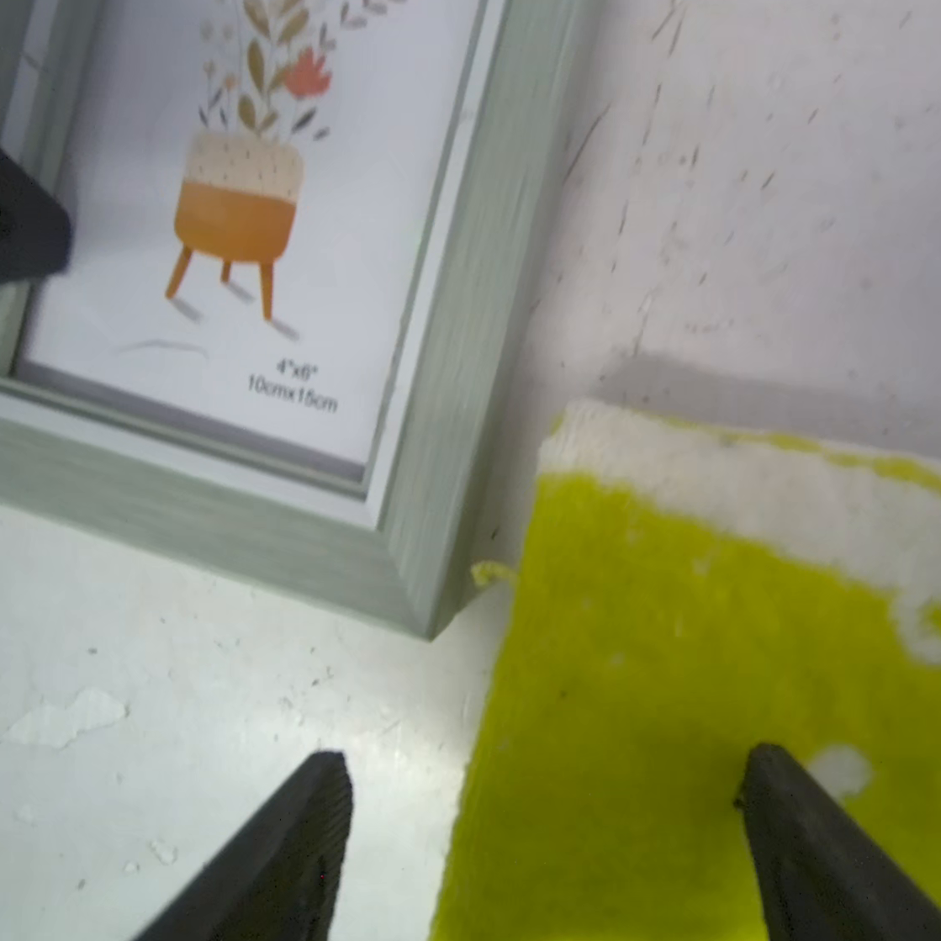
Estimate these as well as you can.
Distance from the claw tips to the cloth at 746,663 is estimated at 4.0 centimetres.
